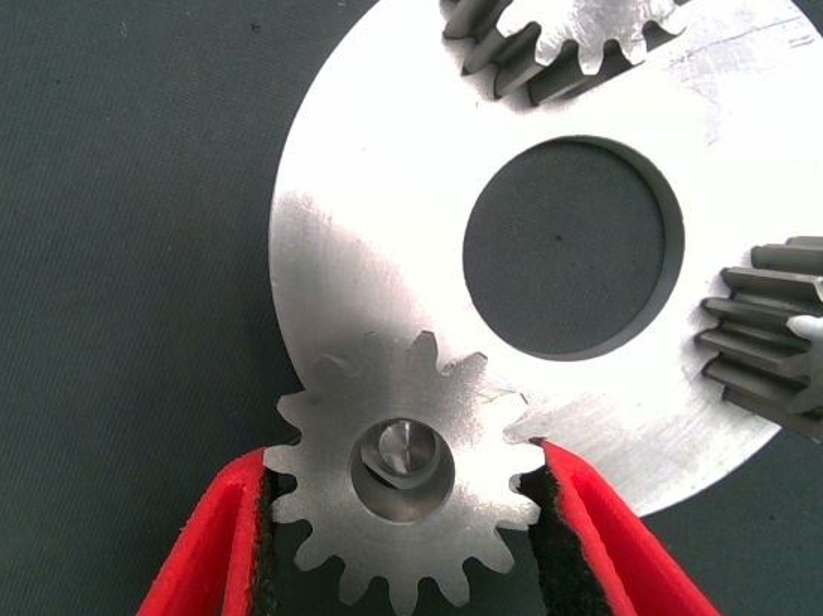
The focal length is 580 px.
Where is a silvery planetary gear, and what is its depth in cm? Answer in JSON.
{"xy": [422, 477], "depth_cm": 9.4}
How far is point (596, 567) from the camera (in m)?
0.067
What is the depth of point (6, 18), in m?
0.133
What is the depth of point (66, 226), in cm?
14.1
